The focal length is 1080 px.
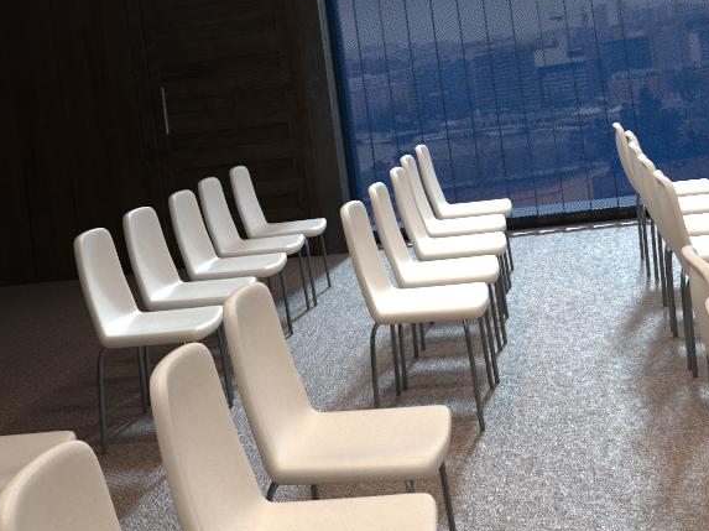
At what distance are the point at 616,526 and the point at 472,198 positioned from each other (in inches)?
208

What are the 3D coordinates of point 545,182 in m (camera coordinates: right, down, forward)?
(1.48, -0.64, 8.50)

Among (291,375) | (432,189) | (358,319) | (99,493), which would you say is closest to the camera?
(99,493)

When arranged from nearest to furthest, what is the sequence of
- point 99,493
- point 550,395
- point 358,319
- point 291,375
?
point 99,493 < point 291,375 < point 550,395 < point 358,319

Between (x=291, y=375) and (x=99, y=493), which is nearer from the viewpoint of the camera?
(x=99, y=493)

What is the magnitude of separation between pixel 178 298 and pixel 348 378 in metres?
0.89

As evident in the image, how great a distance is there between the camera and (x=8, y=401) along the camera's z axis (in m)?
5.74

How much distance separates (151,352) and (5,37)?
380 cm

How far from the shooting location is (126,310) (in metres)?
5.03

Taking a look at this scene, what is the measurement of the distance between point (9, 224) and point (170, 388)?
281 inches

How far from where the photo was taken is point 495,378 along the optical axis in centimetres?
500

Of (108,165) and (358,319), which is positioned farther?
(108,165)

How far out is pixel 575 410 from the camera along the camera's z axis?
4.53 m

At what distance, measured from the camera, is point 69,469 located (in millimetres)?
1999

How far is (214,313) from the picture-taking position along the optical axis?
492 cm

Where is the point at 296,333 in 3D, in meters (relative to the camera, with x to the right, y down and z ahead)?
(-0.33, 0.37, 6.35)

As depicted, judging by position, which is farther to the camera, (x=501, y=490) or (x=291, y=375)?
(x=501, y=490)

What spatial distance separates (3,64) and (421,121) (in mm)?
3503

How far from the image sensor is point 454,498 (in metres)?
3.86

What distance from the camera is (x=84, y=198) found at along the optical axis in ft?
29.3

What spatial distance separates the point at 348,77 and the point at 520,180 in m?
1.58

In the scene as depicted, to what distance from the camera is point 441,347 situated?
224 inches

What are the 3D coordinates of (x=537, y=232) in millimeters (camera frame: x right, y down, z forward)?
(1411, -264, 8497)
